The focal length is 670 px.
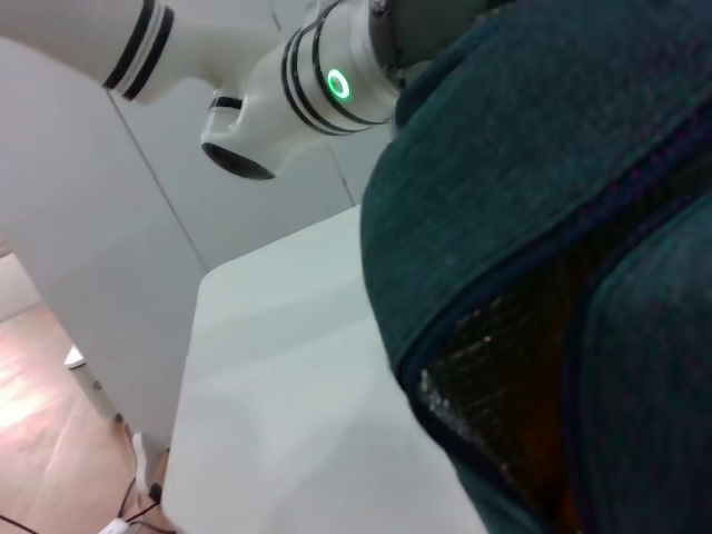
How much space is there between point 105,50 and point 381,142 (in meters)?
0.90

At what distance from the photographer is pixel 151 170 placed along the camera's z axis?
124.1 centimetres

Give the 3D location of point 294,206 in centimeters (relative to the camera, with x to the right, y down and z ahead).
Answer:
(-13.2, -12.0, 128.0)

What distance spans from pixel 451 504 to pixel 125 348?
119.9cm

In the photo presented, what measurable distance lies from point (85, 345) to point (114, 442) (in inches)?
13.90

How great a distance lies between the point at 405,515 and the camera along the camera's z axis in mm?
314

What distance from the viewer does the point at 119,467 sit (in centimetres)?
151.6

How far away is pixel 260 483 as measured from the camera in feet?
1.22

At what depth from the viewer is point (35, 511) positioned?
146.9 cm

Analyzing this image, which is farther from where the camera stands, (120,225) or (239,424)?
(120,225)

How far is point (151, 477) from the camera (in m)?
1.46

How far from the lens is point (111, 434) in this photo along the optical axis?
1.66 meters

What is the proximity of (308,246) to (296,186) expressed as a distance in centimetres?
62.2

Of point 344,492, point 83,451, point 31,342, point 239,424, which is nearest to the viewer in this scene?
point 344,492

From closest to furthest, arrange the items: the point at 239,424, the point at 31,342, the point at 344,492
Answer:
the point at 344,492 < the point at 239,424 < the point at 31,342

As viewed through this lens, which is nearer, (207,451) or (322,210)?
(207,451)

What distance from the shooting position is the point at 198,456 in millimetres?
413

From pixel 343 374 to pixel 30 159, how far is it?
3.330 ft

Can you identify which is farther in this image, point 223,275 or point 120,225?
point 120,225

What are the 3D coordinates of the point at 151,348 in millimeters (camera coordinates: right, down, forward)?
(-434, 163, 1387)

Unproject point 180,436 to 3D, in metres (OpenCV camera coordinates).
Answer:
(-0.119, 0.109, 0.441)

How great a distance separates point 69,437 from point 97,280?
0.60 metres

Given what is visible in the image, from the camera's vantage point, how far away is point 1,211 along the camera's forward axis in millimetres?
1255
